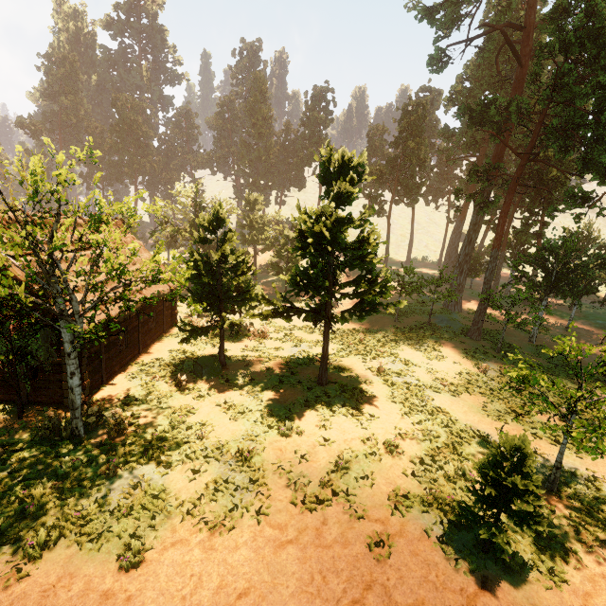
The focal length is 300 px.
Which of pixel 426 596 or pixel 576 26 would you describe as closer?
pixel 426 596

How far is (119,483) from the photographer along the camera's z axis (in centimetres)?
981

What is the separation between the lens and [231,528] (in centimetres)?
863

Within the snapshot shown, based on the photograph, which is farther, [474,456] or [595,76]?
[595,76]

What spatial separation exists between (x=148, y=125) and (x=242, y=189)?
23264 mm

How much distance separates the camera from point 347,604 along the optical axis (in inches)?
278

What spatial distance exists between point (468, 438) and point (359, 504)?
19.8ft

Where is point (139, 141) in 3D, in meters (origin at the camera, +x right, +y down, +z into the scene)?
(-33.54, -33.15, 62.22)

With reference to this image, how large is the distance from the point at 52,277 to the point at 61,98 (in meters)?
72.4

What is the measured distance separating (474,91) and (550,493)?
44.8m

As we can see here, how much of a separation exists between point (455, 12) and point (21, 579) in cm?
4529

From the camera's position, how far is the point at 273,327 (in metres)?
27.4

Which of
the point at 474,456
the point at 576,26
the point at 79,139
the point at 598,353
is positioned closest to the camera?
the point at 474,456

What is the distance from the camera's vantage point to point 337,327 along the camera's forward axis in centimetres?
2864

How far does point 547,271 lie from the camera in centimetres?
2606

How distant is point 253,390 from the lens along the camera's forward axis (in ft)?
49.9

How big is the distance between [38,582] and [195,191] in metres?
38.0

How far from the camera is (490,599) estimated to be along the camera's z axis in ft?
23.7

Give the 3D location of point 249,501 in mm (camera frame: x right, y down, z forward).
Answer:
(-1684, 6245, 9539)

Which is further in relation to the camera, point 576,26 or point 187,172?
point 187,172

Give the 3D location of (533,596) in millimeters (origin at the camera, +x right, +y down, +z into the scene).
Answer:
(5659, 7193, 7438)

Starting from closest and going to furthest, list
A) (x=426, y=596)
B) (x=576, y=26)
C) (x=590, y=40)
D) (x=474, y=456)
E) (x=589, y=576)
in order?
(x=426, y=596) < (x=589, y=576) < (x=474, y=456) < (x=576, y=26) < (x=590, y=40)

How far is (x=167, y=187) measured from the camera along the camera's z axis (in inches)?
2680
